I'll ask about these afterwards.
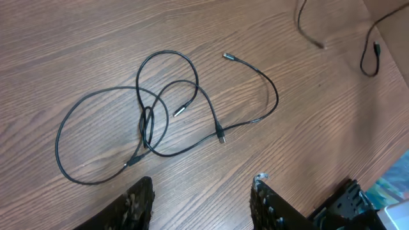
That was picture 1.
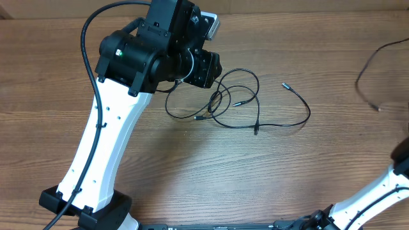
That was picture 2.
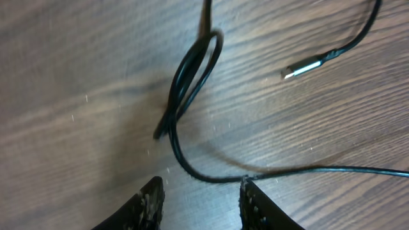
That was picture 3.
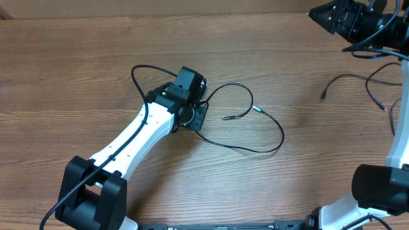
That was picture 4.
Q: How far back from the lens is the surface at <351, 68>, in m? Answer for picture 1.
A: 0.626 m.
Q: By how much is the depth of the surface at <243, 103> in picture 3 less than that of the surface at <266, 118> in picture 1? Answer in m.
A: 0.335 m.
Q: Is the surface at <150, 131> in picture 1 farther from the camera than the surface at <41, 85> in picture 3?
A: Yes.
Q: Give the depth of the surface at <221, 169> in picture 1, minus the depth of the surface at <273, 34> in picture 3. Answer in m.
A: 0.288 m.
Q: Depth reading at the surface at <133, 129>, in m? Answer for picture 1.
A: 0.414 m.
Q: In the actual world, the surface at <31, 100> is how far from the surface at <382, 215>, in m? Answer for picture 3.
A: 0.334 m.
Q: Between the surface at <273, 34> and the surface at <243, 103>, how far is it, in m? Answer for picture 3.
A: 0.061 m.
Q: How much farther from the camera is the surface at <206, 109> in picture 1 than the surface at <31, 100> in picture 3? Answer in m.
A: 0.307 m.
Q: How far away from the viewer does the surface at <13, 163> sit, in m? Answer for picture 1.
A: 0.349 m.
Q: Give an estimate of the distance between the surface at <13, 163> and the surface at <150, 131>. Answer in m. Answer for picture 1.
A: 0.231 m.
